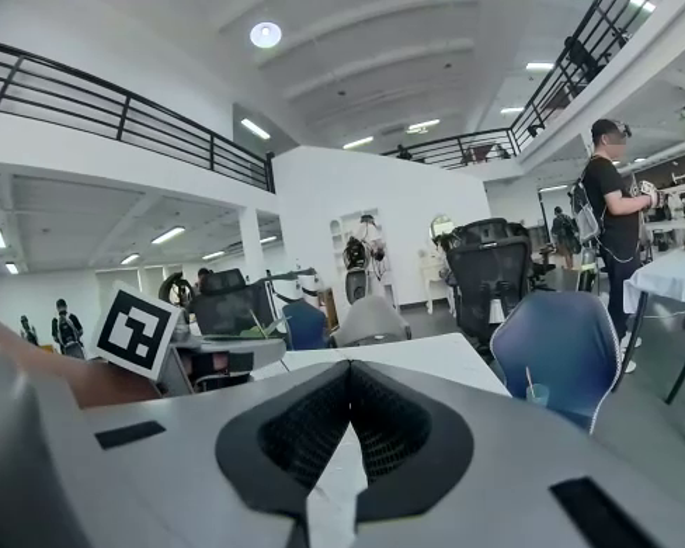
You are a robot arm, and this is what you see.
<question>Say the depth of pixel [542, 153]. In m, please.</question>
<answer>2.555 m from the camera.</answer>
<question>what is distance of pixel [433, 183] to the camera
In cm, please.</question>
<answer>Close to 306.3 cm.</answer>
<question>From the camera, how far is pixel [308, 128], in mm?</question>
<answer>The camera is 5193 mm from pixel [308, 128].</answer>
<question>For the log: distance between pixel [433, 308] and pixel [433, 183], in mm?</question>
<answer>Around 2001 mm.</answer>
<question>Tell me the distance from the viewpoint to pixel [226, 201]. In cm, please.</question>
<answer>Estimated at 293.0 cm.</answer>
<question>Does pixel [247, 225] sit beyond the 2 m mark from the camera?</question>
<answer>Yep.</answer>
